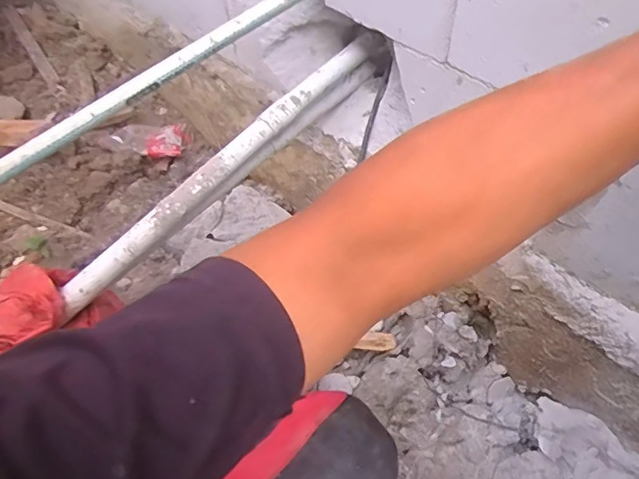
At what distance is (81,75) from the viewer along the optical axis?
4.343 ft

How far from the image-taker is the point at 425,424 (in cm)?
73.5

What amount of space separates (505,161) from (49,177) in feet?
3.540

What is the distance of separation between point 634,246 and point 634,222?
0.108ft

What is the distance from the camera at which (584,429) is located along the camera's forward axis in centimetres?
69.6

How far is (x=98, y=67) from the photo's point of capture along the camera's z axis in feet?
4.330

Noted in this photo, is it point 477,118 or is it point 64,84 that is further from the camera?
point 64,84

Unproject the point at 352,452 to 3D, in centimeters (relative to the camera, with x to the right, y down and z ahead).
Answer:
(2.9, 18.0, 42.9)

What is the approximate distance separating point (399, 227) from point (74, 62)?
4.344 ft

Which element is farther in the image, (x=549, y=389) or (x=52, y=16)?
(x=52, y=16)

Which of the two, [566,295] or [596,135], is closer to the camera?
[596,135]

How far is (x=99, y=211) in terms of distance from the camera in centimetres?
104.3

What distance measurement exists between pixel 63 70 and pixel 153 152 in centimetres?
43.0

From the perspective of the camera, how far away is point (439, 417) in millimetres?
742

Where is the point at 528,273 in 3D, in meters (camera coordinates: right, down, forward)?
(0.274, 0.045, 0.649)

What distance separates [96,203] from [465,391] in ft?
2.593

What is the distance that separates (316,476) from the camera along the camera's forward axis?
42.4cm

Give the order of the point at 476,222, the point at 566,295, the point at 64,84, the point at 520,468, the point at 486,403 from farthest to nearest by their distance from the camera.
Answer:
the point at 64,84, the point at 486,403, the point at 520,468, the point at 566,295, the point at 476,222

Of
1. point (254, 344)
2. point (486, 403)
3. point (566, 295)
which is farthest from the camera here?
point (486, 403)

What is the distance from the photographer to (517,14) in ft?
1.564

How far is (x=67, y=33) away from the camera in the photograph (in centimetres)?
137.5

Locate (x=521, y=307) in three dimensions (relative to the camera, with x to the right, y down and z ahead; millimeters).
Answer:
(281, 95, 686)

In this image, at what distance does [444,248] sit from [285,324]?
0.299 ft
